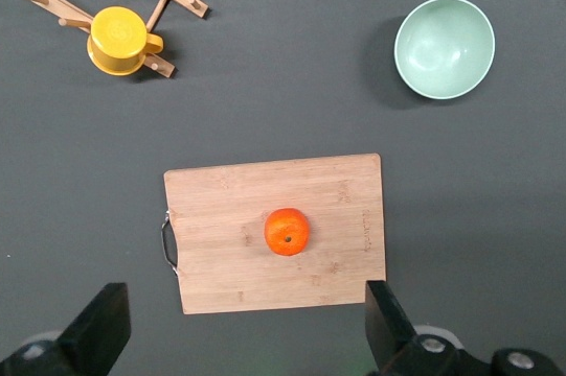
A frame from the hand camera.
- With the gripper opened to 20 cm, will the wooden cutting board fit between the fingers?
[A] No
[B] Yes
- A
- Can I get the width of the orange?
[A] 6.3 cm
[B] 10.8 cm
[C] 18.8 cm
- A
